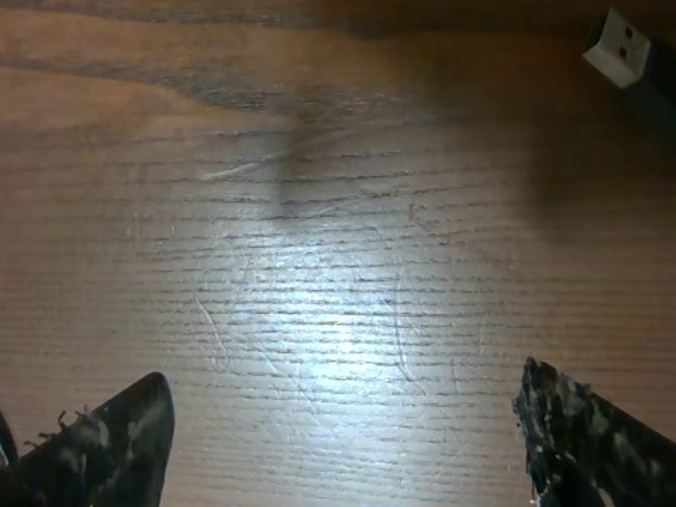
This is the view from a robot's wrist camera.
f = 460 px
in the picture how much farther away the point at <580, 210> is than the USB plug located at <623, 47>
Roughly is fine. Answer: 3 centimeters
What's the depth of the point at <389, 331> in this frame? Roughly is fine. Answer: 14 centimeters
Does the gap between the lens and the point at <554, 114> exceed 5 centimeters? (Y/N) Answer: Y
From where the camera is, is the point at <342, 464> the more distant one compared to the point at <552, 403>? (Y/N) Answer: Y
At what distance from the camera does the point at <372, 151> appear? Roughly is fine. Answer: 12 centimeters
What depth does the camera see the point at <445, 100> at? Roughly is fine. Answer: 11 centimeters
